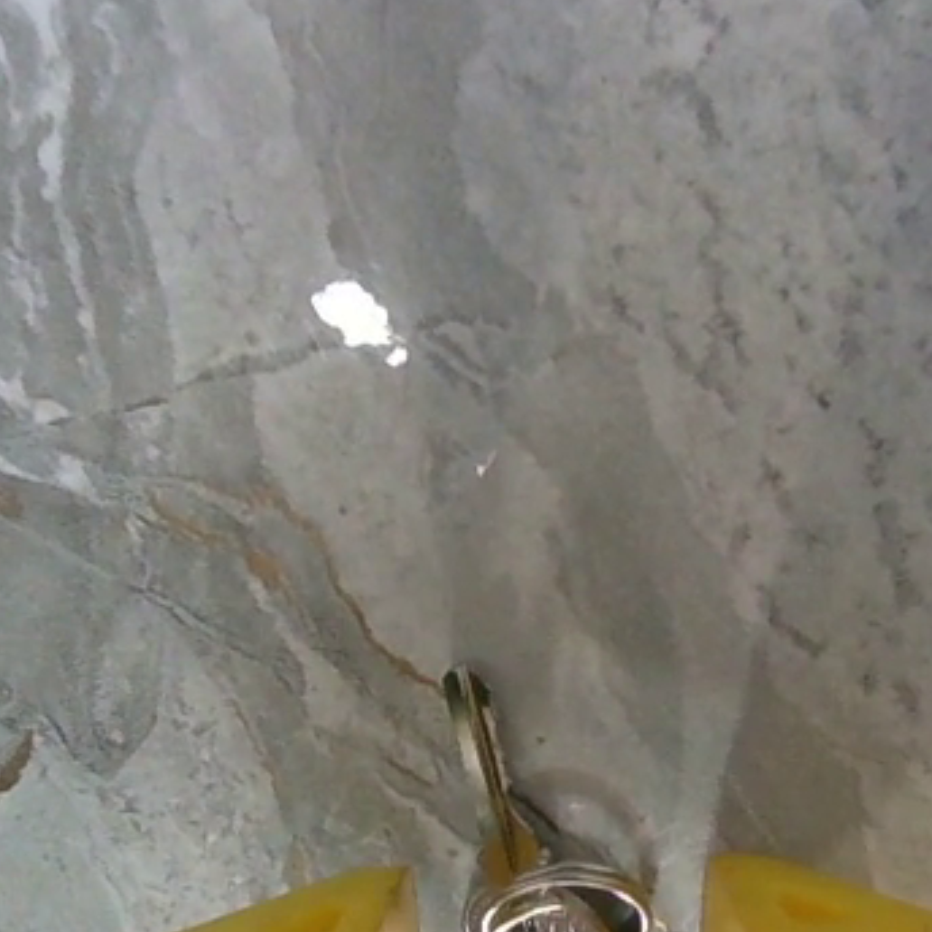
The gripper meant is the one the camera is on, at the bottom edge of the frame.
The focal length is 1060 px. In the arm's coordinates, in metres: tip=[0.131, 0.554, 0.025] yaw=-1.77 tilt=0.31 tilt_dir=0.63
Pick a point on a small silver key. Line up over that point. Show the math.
Small silver key: at (543, 911)
Spot straight below the gripper: (562, 911)
Offset right in the image ≈ -0.002 m
Offset up in the image ≈ 0.000 m
Image right, in the arm's axes = (cos(yaw), sin(yaw)) = (cos(-1.77), sin(-1.77)) = (-0.198, -0.980)
Image up, in the arm's axes = (-sin(yaw), cos(yaw)) = (0.980, -0.198)
Move = offset right × image right + offset up × image up = -0.002 × (-0.198, -0.980) + 0.000 × (0.980, -0.198) = (0.000, 0.002) m
Goal = tip + move = (0.131, 0.554) + (0.000, 0.002) = (0.131, 0.556) m
Length of the move = √(0.000² + 0.002²) = 0.002 m
Already lined up (within 0.02 m)? 0.002 < 0.02, so yes
